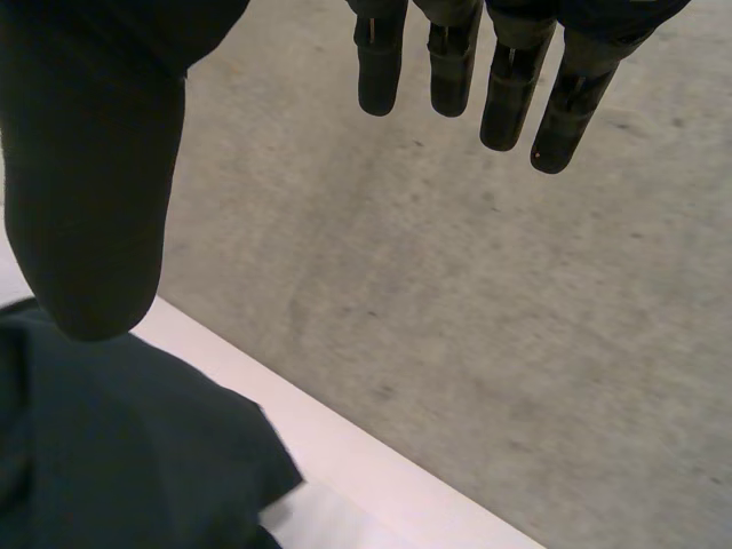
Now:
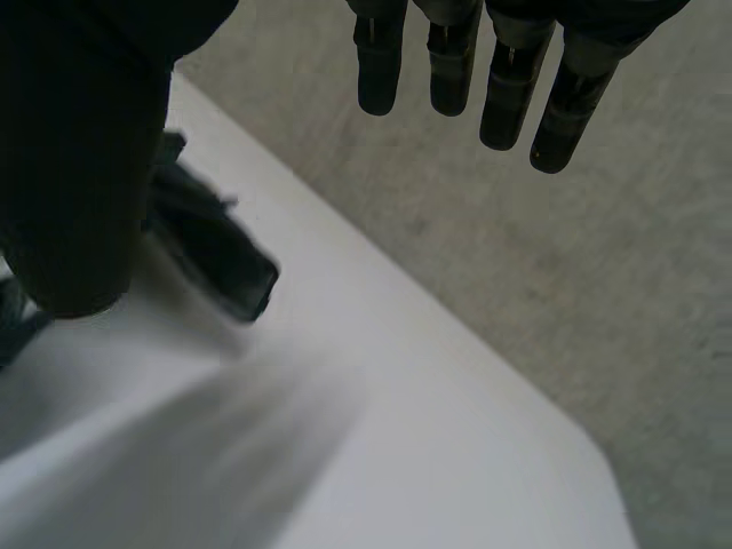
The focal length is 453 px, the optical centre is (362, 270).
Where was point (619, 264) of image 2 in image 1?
[592, 402]
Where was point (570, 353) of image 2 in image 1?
[568, 502]
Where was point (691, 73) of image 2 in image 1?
[607, 215]
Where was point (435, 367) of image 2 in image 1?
out of view
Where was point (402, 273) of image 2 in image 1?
[377, 445]
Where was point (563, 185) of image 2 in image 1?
[517, 332]
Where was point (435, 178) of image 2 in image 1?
[392, 342]
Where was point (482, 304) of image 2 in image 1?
[466, 463]
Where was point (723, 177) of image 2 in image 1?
[665, 304]
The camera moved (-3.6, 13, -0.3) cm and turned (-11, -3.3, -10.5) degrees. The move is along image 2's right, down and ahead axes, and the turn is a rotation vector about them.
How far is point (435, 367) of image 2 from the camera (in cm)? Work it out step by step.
Match in image 1: out of view, so can't triangulate
Depth by eye ≈ 54.0 cm
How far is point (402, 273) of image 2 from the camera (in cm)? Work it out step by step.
Match in image 1: (377, 445)
Lens distortion: small
With the camera's turn undone = (377, 445) rotated by (11, 3.3, 10.5) degrees = (379, 354)
Disparity in y = 354 − 273 = 81 px
Pixels from centre = 354 − 270 = 84 px
Depth = (focal length × move down − pixels from centre × move ahead) ÷ disparity = (453 × 13 − 84 × (-0.3)) ÷ 81 = (5889 − (-25.2)) ÷ 81 = 5914.2 ÷ 81 = 73.0 cm
